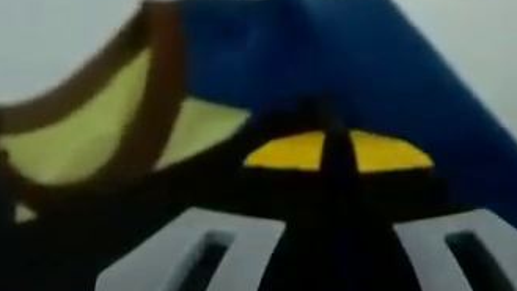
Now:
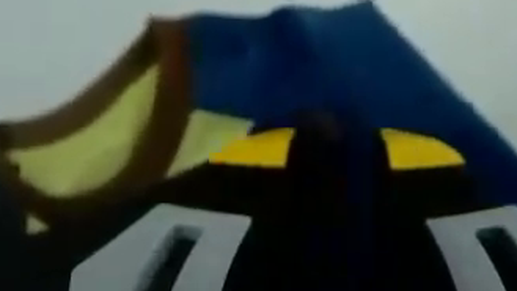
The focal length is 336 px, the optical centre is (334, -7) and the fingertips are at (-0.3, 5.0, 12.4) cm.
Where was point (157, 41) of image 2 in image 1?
[150, 23]
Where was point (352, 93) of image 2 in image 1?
[355, 85]
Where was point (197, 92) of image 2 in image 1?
[190, 77]
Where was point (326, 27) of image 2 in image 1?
[329, 11]
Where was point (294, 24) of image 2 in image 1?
[297, 7]
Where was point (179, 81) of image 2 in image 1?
[172, 65]
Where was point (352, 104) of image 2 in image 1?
[351, 93]
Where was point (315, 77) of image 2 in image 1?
[316, 67]
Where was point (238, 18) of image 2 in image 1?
out of view
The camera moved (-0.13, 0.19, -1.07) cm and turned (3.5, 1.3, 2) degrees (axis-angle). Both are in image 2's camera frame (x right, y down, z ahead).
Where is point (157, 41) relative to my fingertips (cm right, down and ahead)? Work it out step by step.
Match in image 1: (150, 23)
Lens distortion: large, but it mostly cancels out here
With the camera's turn undone = (150, 23) rotated by (-3.5, -1.3, -2) degrees = (140, 51)
Disparity in x = 140 - 157 = -17 px
Pixels from centre = 140 - 334 = -194 px
Depth = (focal length * move right - pixels from centre * move ahead) / disparity = (336 * (-0.13) - (-194) * (-1.07)) / (-17) = (-43.68 - 207.58) / (-17) = -251.26 / (-17) = 14.8 cm
Right of the camera ≈ -8.7 cm
Down from the camera ≈ 2.4 cm
Offset = (right, down, depth) - fingertips = (-8.7, 2.4, 14.8) - (-0.3, 5.0, 12.4) = (-8.4, -2.6, 2.4) cm
If I closed now, would that point be between the fingertips? no
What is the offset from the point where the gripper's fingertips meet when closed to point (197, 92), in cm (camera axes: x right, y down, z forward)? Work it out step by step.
Match in image 1: (190, 77)
Lens distortion: large, but it mostly cancels out here
With the camera's turn undone = (190, 77) rotated by (-3.5, -1.3, -2) degrees = (182, 105)
Disparity in x = 182 - 197 = -15 px
Pixels from centre = 182 - 334 = -152 px
Depth = (focal length * move right - pixels from centre * move ahead) / disparity = (336 * (-0.13) - (-152) * (-1.07)) / (-15) = (-43.68 - 162.64) / (-15) = -206.32 / (-15) = 13.8 cm
Right of the camera ≈ -6.2 cm
Down from the camera ≈ 4.5 cm
Offset = (right, down, depth) - fingertips = (-6.2, 4.5, 13.8) - (-0.3, 5.0, 12.4) = (-5.9, -0.5, 1.4) cm
If I closed now, would that point be between the fingertips? no
